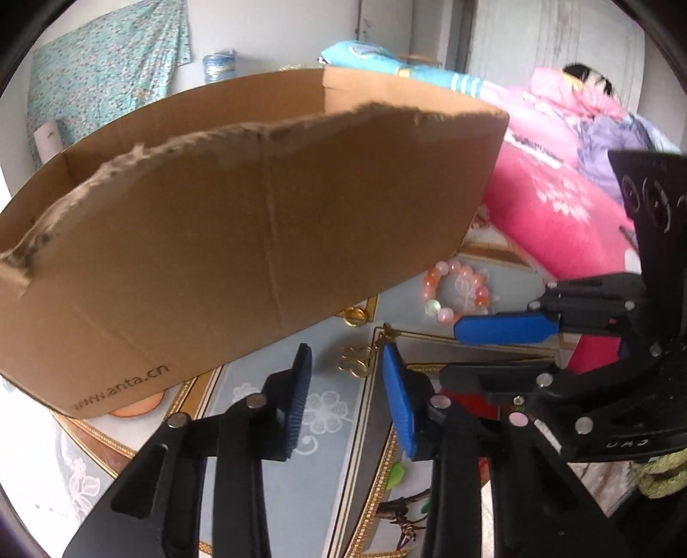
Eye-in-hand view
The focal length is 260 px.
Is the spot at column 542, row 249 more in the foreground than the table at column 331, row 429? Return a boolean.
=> False
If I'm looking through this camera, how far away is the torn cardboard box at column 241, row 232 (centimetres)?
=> About 7.6 cm from the camera.
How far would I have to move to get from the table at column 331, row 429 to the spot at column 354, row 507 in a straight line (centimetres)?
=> 3.9 cm
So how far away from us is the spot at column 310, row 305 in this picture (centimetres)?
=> Maybe 12.8 cm.
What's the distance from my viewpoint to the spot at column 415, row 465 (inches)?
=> The spot at column 415, row 465 sits about 3.9 in away.
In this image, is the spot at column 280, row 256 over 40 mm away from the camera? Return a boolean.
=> True
